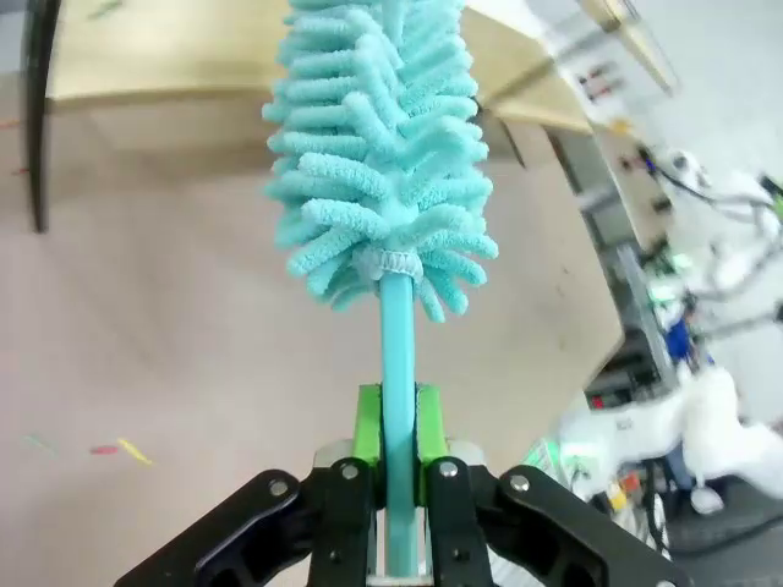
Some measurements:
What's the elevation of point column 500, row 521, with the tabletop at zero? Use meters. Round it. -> Around 0.30 meters.
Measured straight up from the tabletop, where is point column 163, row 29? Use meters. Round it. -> Around 0.16 meters.
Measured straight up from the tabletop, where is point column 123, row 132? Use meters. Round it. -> Around 0.00 meters.
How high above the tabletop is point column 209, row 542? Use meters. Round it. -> Around 0.27 meters.
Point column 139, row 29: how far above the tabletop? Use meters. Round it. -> Around 0.16 meters.
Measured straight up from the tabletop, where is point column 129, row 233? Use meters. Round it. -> Around 0.00 meters.
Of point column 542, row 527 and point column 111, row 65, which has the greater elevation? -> Point column 542, row 527.
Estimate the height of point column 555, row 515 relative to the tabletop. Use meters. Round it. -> Around 0.31 meters.
